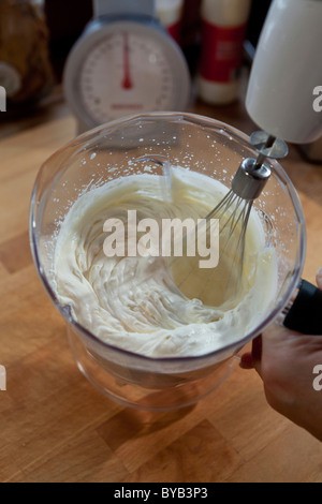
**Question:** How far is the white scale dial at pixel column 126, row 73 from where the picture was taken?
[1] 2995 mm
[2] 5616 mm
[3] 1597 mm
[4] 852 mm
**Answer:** 4

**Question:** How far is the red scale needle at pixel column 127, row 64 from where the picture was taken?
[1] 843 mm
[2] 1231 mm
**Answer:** 1

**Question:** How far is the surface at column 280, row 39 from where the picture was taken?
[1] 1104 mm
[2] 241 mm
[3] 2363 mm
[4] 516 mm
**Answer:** 4

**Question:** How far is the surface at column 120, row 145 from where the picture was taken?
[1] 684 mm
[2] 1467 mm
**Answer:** 1

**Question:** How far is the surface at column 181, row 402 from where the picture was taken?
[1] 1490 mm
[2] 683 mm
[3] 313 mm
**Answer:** 2

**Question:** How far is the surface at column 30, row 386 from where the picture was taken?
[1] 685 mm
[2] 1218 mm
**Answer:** 1

